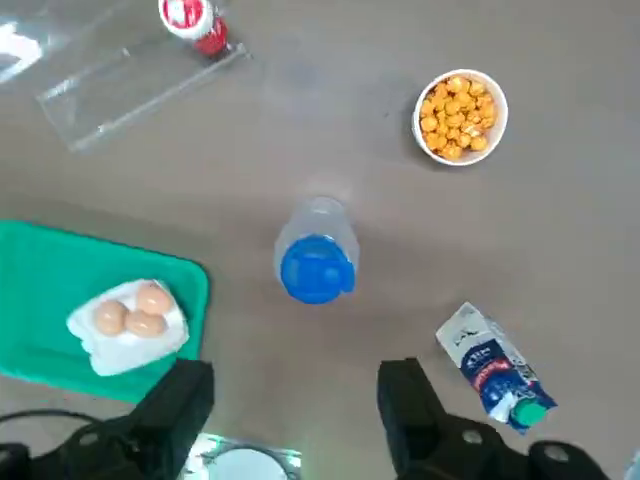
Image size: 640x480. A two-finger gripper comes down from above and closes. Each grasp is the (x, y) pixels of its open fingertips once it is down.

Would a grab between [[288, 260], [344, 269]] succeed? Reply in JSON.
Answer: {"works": false, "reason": "too_narrow"}

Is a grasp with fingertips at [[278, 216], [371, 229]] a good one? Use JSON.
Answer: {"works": false, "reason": "slips"}

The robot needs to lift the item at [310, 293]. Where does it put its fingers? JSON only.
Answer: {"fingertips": [[270, 253], [363, 265]]}

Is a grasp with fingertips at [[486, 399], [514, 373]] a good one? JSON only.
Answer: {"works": false, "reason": "too_narrow"}

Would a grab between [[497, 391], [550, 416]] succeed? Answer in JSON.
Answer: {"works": false, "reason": "finger_hits_object"}

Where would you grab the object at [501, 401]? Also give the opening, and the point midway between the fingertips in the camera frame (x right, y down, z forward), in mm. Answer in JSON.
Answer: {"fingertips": [[484, 418], [536, 372]], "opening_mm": 84, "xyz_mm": [226, 183, 465]}

